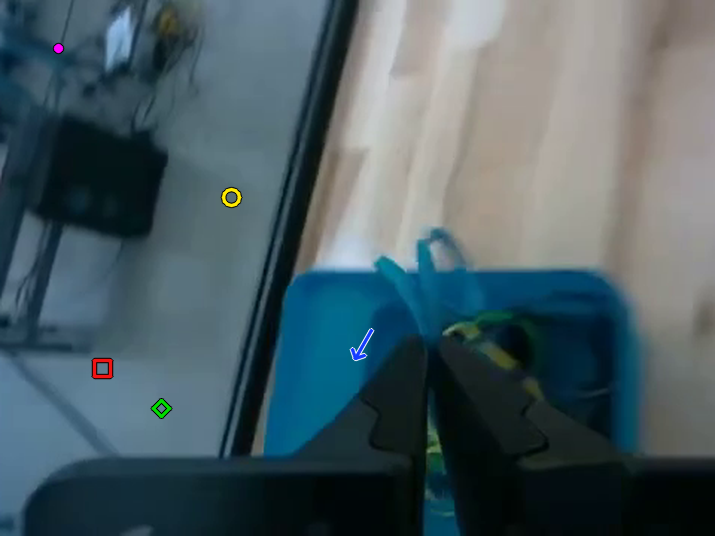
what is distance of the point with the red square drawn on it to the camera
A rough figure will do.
2.5 m
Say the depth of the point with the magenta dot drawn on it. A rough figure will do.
3.0 m
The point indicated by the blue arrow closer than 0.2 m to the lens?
no
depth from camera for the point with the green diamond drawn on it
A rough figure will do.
2.1 m
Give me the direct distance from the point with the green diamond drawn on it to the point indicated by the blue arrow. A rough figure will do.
2.0 m
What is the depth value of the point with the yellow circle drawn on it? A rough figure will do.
2.0 m
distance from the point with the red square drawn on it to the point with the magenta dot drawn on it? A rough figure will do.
1.9 m
